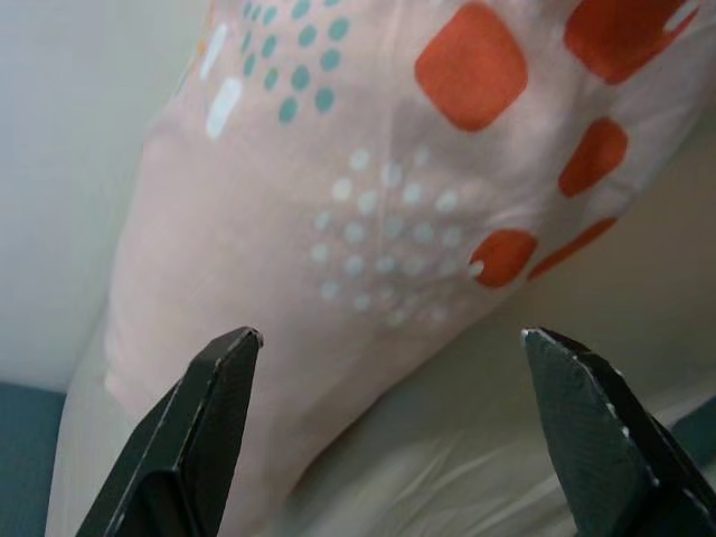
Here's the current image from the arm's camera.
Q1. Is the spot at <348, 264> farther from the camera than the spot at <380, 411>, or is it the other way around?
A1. the spot at <380, 411>

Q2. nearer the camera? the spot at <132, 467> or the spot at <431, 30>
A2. the spot at <132, 467>

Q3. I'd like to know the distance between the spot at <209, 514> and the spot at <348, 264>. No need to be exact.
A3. 11 cm

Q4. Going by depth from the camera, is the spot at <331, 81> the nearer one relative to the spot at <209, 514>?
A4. no

